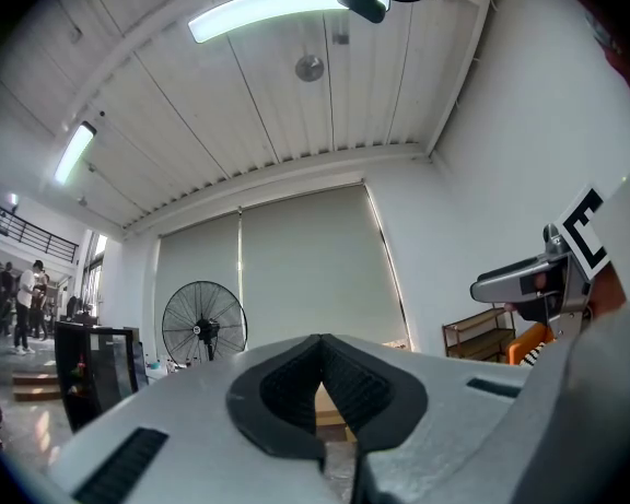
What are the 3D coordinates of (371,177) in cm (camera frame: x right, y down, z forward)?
(69.2, -91.9, 188.9)

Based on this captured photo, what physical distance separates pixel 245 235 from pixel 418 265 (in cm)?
204.8

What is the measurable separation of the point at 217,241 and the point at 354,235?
6.016ft

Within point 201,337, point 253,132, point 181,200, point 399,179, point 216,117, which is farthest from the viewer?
point 181,200

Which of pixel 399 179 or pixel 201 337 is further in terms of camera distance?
pixel 399 179

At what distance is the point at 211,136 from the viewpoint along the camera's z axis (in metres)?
1.414

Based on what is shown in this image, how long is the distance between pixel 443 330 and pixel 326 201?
1.953 meters

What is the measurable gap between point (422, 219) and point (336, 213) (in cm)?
101.3

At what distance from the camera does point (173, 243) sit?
2.240 meters

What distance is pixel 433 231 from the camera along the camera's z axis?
5.237 ft

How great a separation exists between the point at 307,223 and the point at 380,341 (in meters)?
1.553

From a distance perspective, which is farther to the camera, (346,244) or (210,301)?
(346,244)

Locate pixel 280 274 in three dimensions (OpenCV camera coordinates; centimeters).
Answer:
(-38.9, 26.0, 184.1)

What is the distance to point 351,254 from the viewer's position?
5.989 ft

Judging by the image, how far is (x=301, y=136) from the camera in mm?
1690

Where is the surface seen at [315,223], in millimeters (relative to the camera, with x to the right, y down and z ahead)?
(6, -347, 1997)

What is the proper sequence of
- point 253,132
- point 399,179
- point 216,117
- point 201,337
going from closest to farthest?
point 201,337
point 216,117
point 253,132
point 399,179

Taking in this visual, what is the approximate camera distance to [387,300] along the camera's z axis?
1.624 metres

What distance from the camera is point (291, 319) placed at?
1673mm

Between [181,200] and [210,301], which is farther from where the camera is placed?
[181,200]

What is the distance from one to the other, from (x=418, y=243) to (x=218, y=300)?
1989 millimetres

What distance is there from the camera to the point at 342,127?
1.649 meters

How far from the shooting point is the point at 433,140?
1.628m
